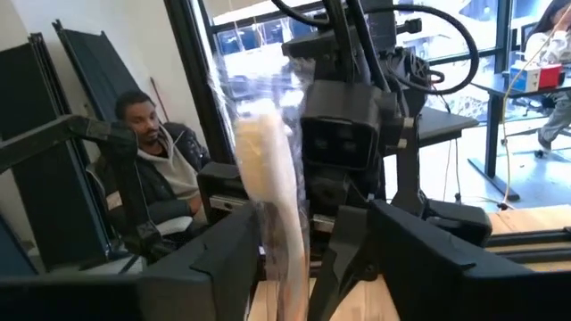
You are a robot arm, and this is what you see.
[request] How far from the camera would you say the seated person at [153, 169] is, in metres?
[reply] ~1.351 m
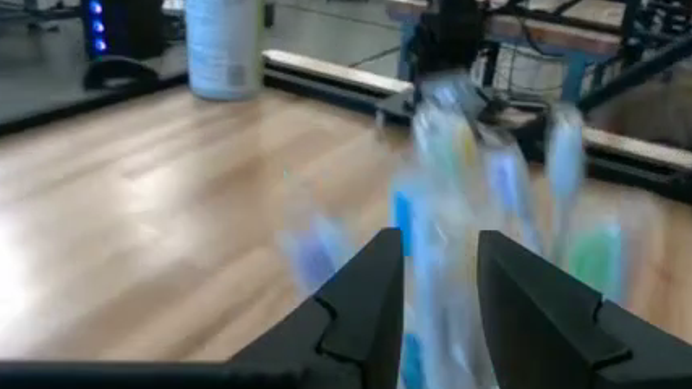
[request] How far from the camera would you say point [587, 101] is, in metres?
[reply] ~0.610 m
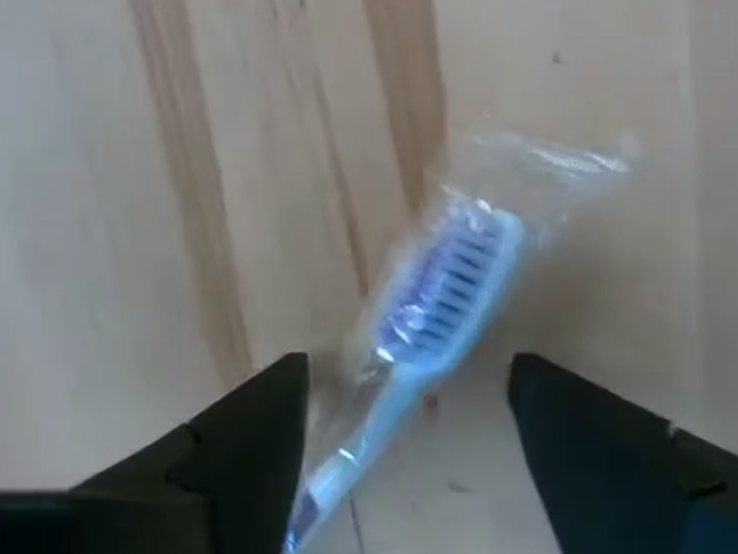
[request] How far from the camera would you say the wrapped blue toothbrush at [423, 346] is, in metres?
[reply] ~0.084 m
